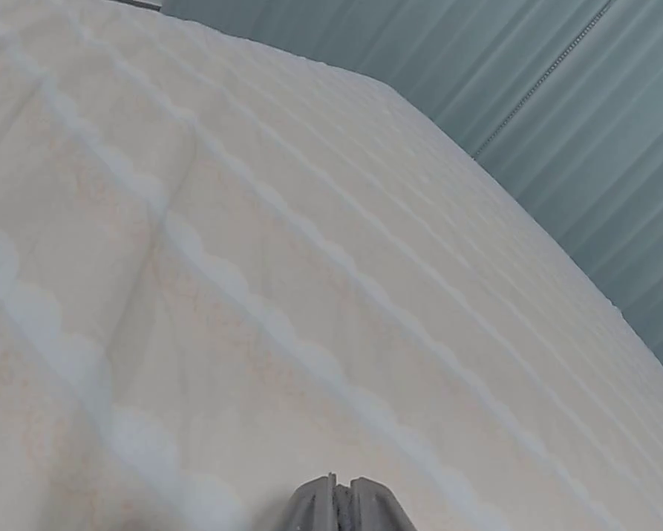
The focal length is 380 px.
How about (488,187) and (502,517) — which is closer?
(502,517)

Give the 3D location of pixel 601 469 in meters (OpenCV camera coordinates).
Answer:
(0.215, 0.160, 0.241)

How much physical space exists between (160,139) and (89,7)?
0.787 feet

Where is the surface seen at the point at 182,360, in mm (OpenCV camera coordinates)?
(-52, 32, 125)

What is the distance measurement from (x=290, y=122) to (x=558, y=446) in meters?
0.352

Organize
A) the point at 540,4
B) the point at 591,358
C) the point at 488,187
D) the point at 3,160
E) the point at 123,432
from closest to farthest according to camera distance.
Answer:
the point at 123,432, the point at 3,160, the point at 591,358, the point at 488,187, the point at 540,4

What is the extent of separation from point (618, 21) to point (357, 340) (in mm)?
1412

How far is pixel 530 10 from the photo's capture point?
1.036 m

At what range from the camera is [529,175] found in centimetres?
120.0

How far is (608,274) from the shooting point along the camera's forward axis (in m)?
1.171

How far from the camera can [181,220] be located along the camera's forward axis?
175 mm

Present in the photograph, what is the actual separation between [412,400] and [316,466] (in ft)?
0.227

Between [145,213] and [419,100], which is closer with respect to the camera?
[145,213]

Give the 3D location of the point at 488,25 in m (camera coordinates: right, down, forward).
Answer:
(0.513, -0.805, 1.112)

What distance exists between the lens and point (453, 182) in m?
0.600

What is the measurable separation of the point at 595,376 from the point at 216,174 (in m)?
0.452

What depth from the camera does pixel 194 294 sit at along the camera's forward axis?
0.149m

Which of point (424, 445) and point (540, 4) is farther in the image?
point (540, 4)

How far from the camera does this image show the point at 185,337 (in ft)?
0.436

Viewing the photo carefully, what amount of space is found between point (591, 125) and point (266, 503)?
1.391 metres

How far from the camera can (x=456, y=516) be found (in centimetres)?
14.0

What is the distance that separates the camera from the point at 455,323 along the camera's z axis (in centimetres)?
26.0

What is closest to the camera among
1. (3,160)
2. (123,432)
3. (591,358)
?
(123,432)
